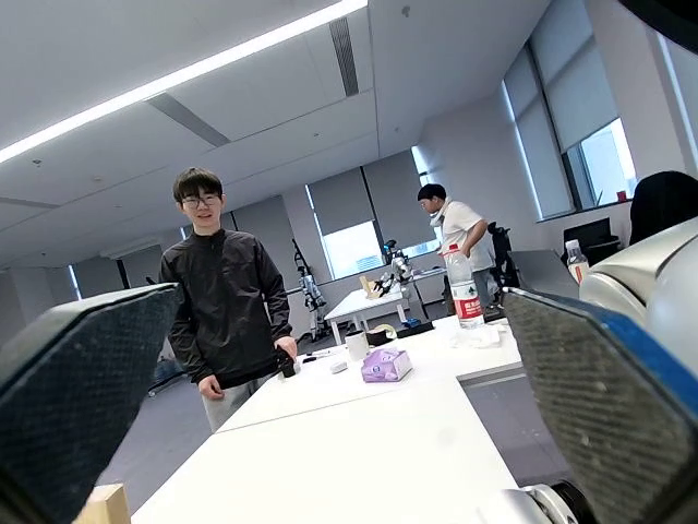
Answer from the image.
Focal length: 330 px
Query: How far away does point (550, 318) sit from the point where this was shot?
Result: Maybe 2.9 inches.
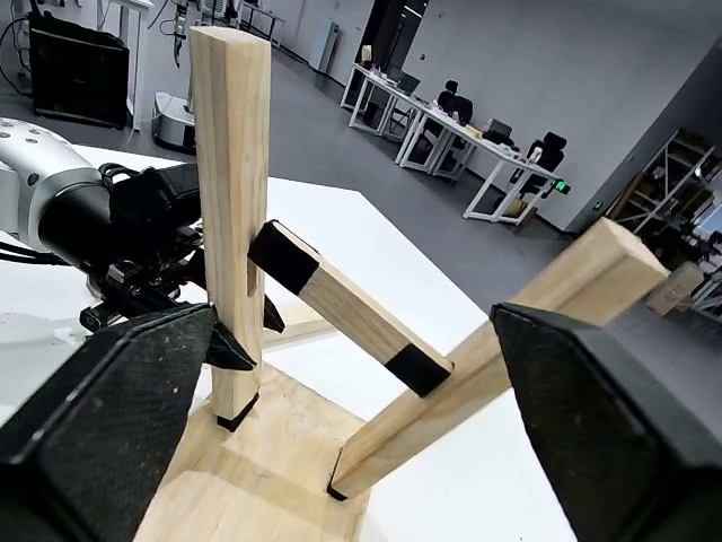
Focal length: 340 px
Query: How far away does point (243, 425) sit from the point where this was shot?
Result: Maybe 11.0 inches.
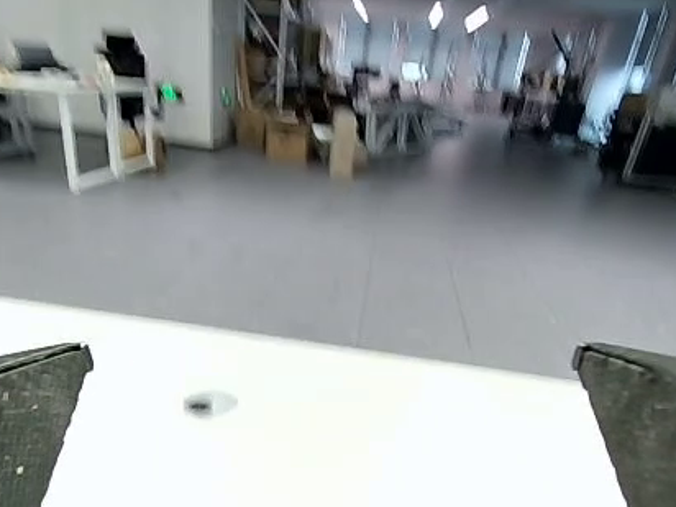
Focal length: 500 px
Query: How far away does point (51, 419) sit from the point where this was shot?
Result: Maybe 3.5 inches.
